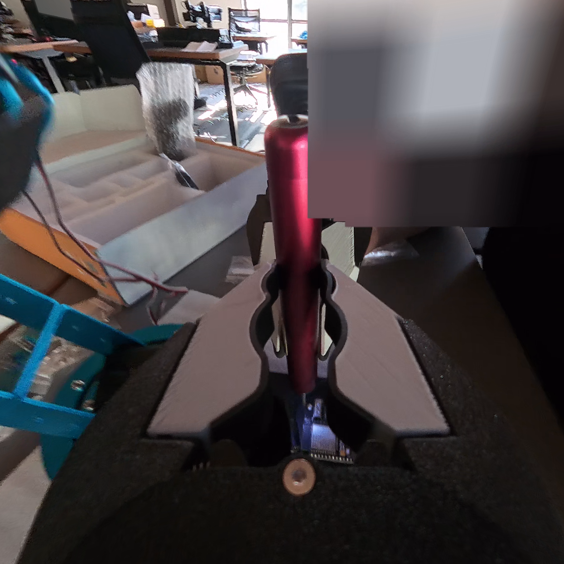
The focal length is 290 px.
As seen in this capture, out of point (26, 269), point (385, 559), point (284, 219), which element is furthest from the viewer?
point (26, 269)

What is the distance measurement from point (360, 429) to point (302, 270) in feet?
0.231

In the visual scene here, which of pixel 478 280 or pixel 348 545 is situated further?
pixel 478 280

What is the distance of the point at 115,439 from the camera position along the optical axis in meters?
0.063

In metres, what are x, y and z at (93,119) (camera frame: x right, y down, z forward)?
(-0.447, -0.389, 0.744)

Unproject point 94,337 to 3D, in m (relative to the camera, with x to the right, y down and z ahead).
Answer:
(-0.116, 0.035, 0.190)

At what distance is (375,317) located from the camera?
3.67 inches

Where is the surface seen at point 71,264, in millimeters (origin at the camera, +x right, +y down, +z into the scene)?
(-267, -22, 393)

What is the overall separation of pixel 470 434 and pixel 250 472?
0.047 m

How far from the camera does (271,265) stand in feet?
0.414

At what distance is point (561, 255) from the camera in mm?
267

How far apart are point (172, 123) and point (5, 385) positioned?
0.481 metres

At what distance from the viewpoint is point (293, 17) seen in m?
5.019

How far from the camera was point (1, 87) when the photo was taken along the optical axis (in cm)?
8.3

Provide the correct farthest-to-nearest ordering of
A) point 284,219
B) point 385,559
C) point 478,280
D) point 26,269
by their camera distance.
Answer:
point 26,269 > point 478,280 > point 284,219 > point 385,559

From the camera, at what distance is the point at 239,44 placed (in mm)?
2410

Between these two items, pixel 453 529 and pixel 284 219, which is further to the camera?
pixel 284 219

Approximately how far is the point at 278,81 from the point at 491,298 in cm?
36.5

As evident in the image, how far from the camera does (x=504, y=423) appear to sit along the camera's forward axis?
0.197ft

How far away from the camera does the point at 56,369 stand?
30.8cm

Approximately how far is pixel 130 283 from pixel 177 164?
0.209 meters

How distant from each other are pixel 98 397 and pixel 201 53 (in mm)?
2485

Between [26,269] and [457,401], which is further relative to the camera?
[26,269]
